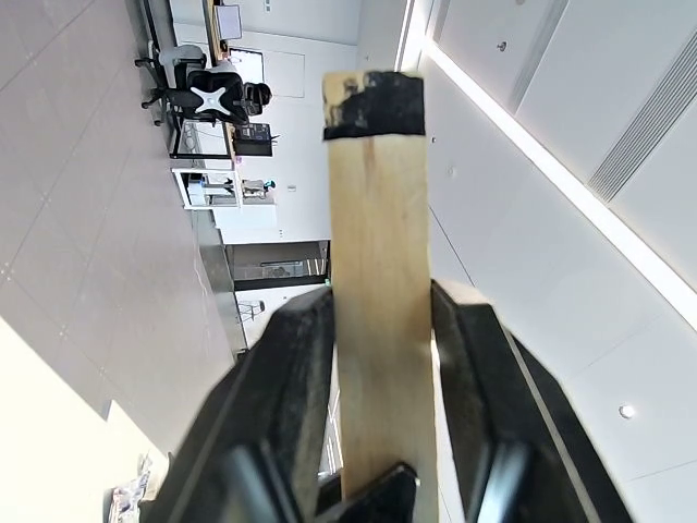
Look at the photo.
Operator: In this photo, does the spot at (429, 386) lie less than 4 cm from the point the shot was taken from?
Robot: no
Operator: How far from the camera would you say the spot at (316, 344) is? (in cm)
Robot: 7.5 cm
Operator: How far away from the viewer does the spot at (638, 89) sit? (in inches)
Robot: 54.7 in
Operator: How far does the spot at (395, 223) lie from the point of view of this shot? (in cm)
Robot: 8.7 cm
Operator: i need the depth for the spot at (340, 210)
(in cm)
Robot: 8.7 cm
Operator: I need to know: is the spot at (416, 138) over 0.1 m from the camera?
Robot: no
